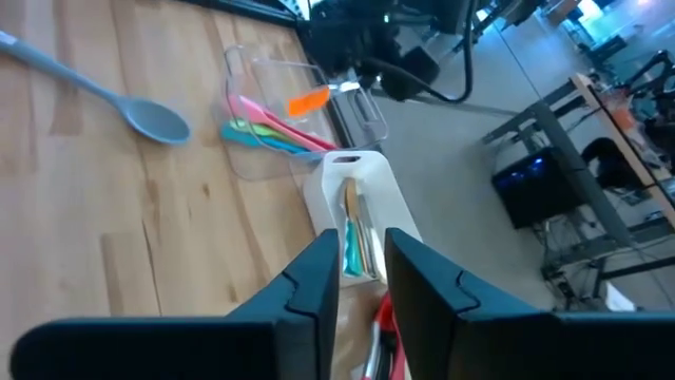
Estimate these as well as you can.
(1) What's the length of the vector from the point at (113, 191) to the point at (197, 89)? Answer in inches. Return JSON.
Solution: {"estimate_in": 8}
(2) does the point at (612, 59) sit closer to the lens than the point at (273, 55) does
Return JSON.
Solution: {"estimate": false}
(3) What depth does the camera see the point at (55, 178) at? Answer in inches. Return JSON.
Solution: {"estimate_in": 15}
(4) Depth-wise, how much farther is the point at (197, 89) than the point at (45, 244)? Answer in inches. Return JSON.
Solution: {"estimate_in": 8}
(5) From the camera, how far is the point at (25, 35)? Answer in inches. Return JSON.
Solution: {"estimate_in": 17}
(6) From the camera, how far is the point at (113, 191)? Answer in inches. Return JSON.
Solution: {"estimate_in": 16}
